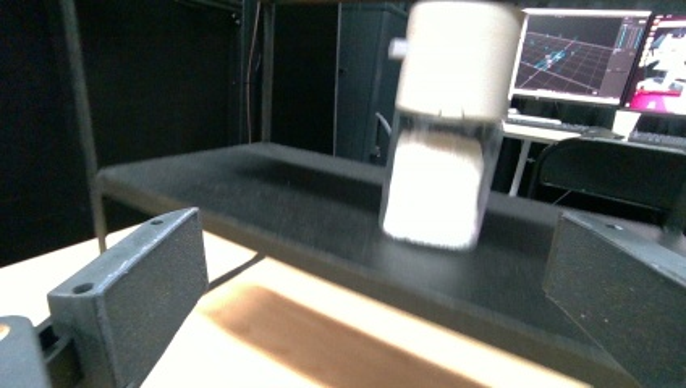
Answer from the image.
The photo places the point at 337,275 at a depth of 17cm.
Relative to the camera, the point at 224,354 sits at a depth of 32cm.
From the lens, the point at 224,359 is about 32cm away.
In this photo, of the point at 272,277 and the point at 343,372, the more distant one is the point at 272,277.
